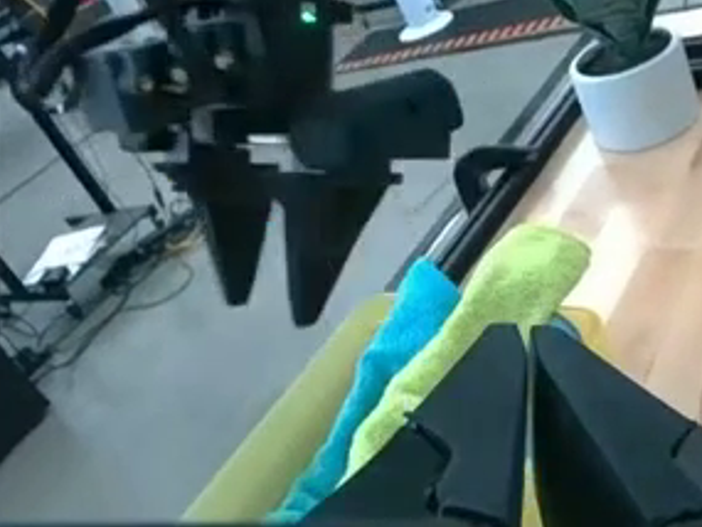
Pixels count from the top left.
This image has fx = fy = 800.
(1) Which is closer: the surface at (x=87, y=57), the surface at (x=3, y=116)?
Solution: The surface at (x=87, y=57)
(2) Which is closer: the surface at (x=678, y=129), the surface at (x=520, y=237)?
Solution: The surface at (x=520, y=237)
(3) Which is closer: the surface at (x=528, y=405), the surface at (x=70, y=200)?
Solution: The surface at (x=528, y=405)
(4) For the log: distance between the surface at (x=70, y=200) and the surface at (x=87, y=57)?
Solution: 365.7 cm
